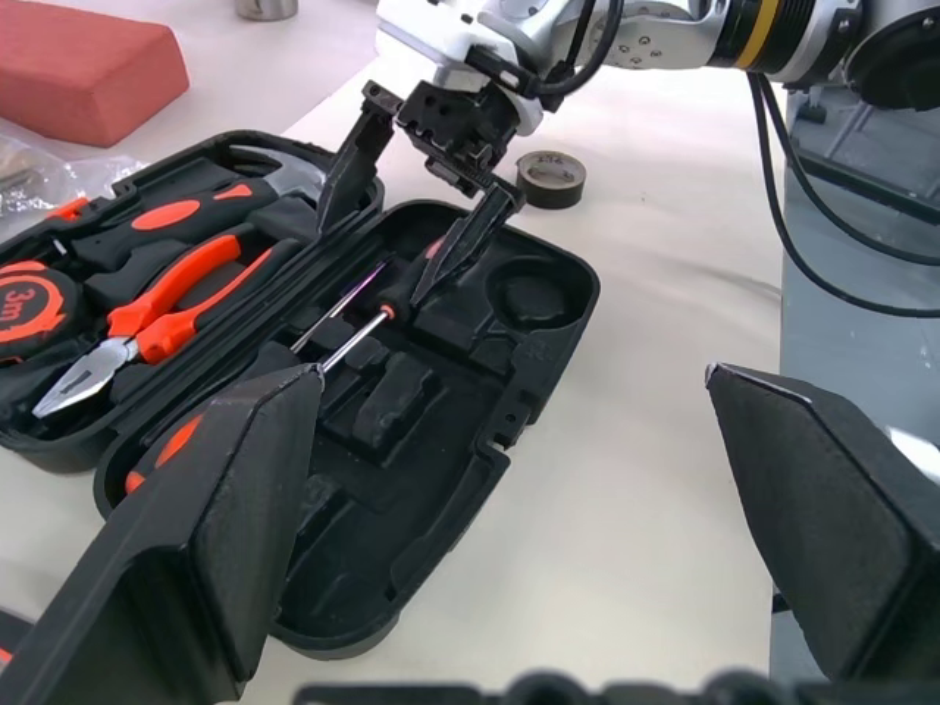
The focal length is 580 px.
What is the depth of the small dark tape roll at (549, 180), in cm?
41.8
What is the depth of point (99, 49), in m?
0.424
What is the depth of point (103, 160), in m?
0.393
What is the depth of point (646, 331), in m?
0.341
